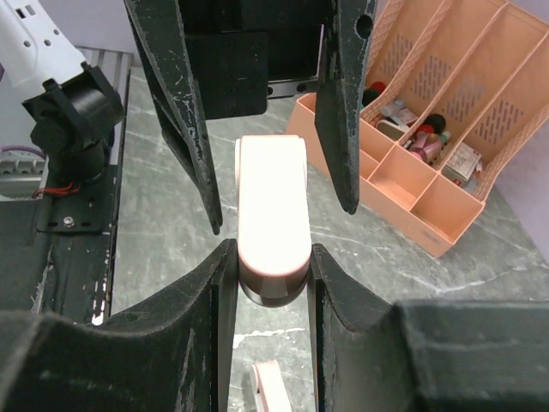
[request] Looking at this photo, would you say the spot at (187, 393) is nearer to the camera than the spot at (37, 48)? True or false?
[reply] True.
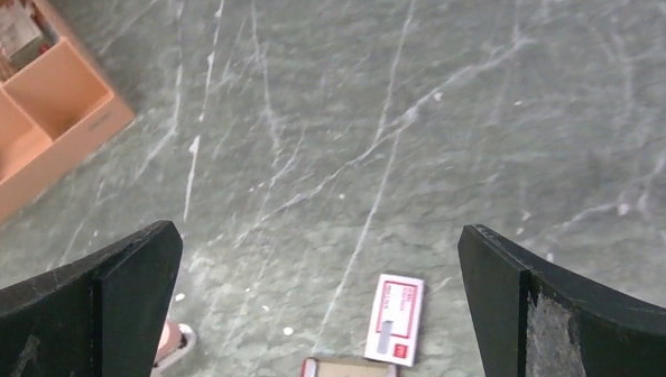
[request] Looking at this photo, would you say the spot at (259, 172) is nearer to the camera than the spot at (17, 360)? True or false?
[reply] False.
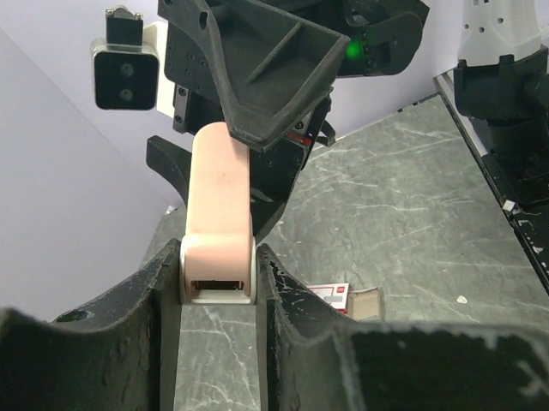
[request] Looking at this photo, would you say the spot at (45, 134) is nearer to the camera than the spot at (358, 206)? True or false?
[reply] False.
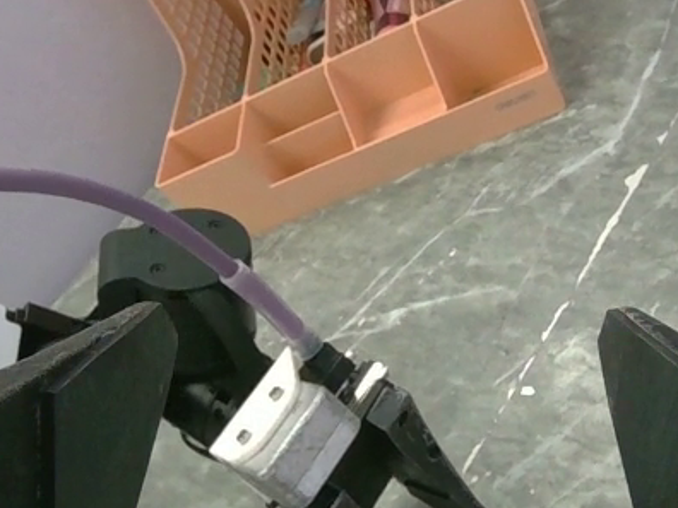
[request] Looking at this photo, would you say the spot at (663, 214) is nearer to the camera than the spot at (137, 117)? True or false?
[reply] True.
